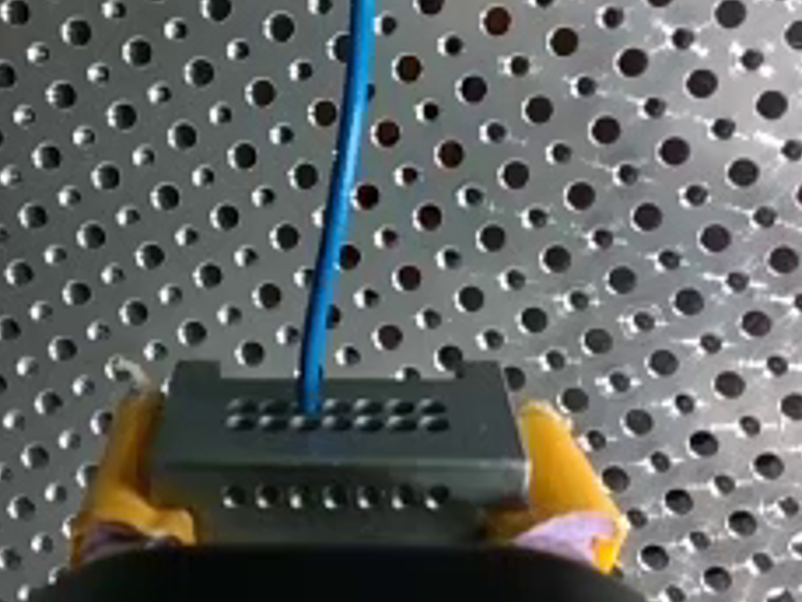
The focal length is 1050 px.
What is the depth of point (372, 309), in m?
0.328
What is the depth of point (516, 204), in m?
0.314
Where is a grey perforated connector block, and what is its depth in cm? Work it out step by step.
Position in the image: (386, 470)
Endpoints: (152, 451), (520, 451)
Apparent size = 520 - 152 = 368 px
Real size ~ 4.1 cm
Depth = focal length * real size / apparent size = 1050 * 4.1 / 368 = 11.7 cm
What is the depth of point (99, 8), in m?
0.320
